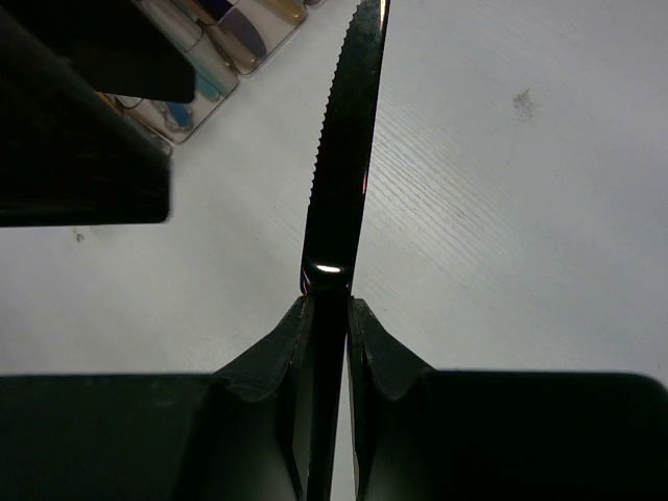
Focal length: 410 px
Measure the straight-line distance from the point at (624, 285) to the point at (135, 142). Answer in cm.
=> 28
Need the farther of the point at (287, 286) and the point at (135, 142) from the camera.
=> point at (287, 286)
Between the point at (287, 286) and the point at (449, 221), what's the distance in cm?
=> 12
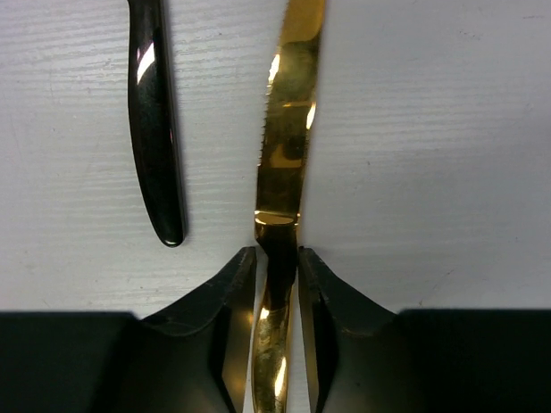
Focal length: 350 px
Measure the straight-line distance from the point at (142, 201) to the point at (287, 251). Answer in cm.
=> 6
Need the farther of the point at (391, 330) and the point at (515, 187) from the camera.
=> point at (515, 187)
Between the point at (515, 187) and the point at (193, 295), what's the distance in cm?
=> 13
